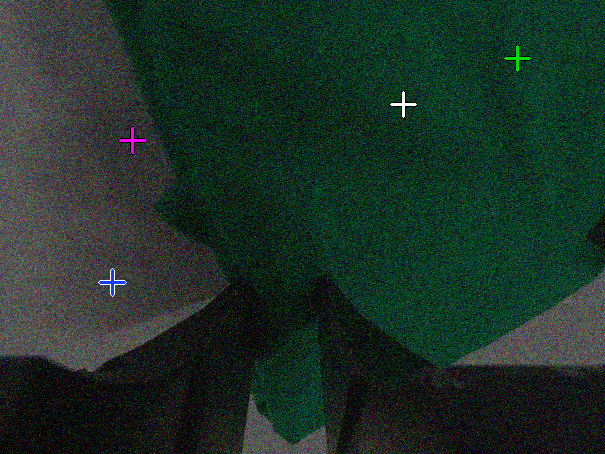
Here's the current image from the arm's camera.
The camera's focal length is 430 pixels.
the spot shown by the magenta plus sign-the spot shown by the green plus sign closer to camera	the spot shown by the magenta plus sign
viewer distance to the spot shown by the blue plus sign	5.1 in
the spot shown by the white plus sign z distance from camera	5.4 in
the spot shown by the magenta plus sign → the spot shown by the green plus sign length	5.1 in
